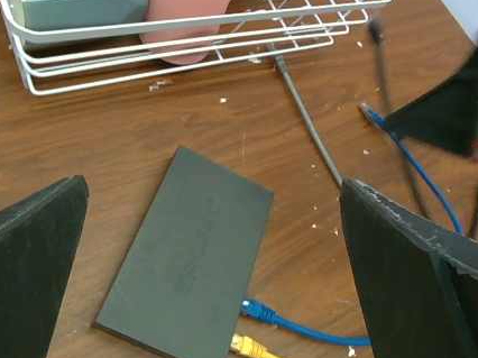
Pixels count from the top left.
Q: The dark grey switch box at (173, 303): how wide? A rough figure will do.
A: 10 cm
